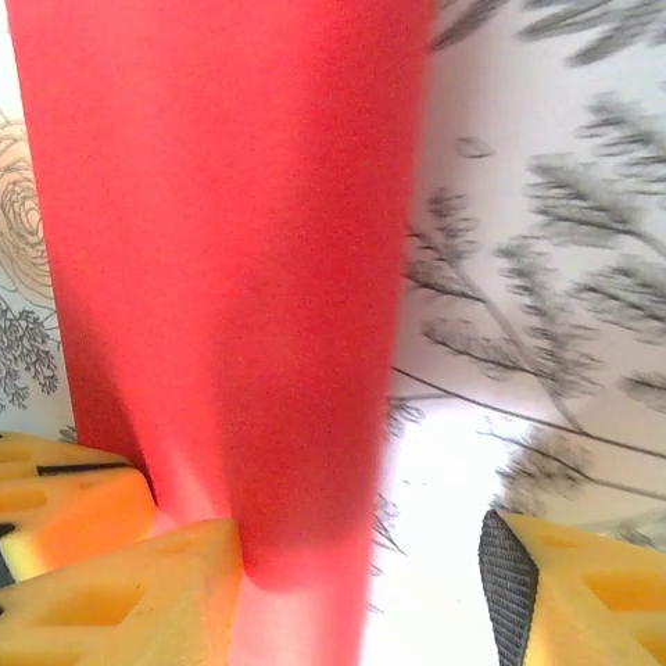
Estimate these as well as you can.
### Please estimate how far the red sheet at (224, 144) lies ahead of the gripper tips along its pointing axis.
Roughly 0.9 inches.

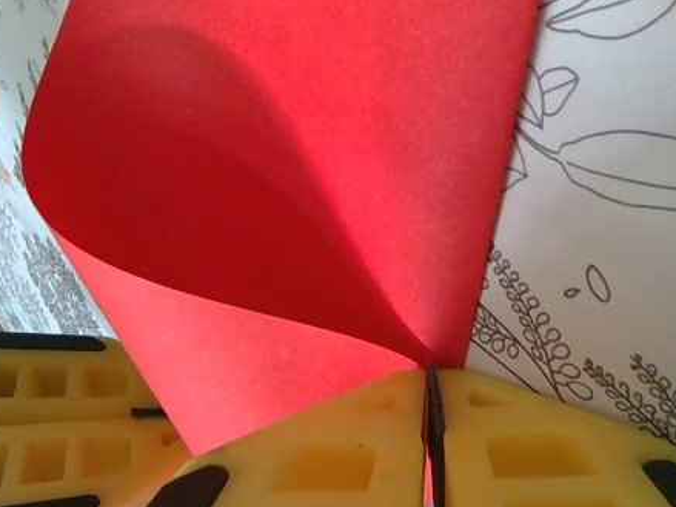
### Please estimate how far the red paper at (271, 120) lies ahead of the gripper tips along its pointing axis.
Roughly 0.8 inches.

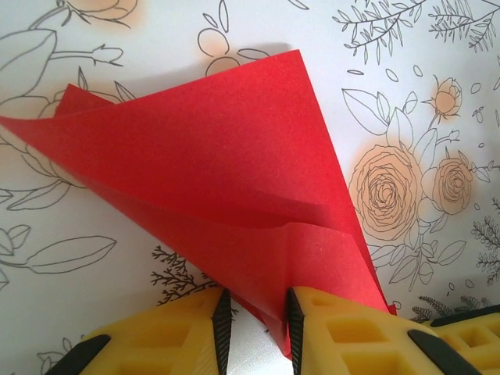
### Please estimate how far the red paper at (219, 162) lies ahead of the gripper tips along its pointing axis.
Roughly 0.6 inches.

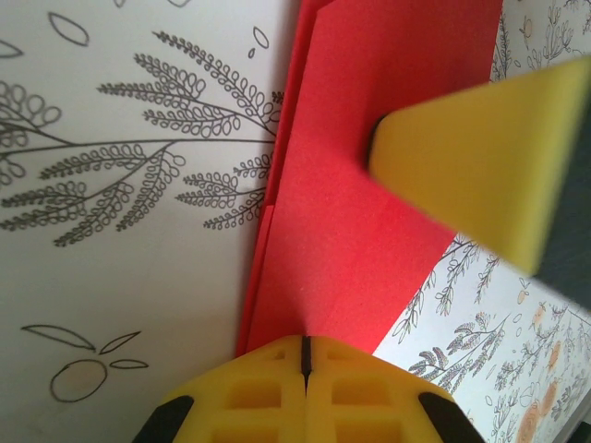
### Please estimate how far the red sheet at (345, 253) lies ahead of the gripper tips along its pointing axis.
Roughly 0.6 inches.

